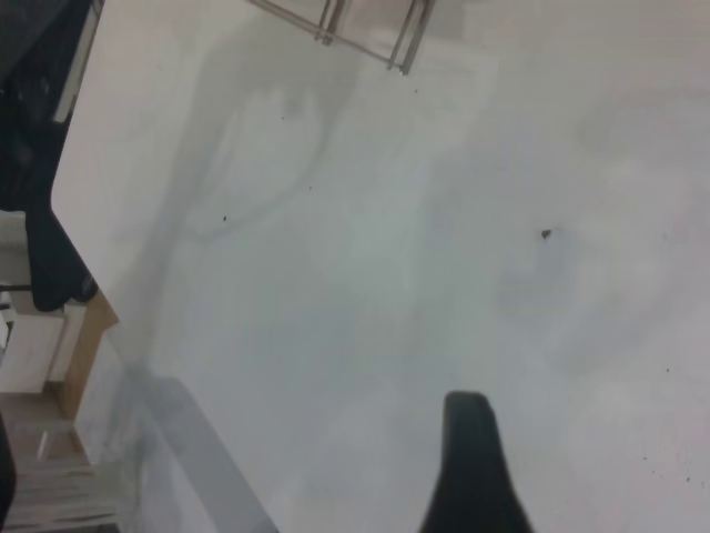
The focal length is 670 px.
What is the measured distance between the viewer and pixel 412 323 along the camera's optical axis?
35.4 centimetres

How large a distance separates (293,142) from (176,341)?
199 mm

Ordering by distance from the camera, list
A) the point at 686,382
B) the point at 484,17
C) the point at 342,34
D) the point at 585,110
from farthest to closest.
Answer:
1. the point at 342,34
2. the point at 484,17
3. the point at 585,110
4. the point at 686,382

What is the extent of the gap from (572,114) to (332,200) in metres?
0.164

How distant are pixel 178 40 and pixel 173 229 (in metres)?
0.178

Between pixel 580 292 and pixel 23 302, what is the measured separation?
2257 millimetres

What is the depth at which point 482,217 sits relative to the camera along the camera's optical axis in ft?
1.076

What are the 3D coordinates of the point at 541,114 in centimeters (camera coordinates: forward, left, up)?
(31.0, -8.8, 7.2)

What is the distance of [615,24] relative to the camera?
0.288m

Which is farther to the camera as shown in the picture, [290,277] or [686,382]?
[290,277]

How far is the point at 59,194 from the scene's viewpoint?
0.824 m

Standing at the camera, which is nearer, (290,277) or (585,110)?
(585,110)

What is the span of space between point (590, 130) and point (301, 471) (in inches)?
9.94

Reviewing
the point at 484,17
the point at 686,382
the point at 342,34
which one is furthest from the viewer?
the point at 342,34

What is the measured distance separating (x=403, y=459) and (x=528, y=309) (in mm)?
105

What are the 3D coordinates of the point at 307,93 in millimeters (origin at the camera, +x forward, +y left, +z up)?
(452, 27, 119)

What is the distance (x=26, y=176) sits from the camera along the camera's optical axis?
155.6 cm

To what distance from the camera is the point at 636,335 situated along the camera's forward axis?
264 millimetres

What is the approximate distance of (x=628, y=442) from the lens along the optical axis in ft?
0.855

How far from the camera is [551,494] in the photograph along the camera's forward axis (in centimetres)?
28.2

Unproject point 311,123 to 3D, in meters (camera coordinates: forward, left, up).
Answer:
(0.445, 0.025, 0.098)

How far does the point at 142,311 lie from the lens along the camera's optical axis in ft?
1.988
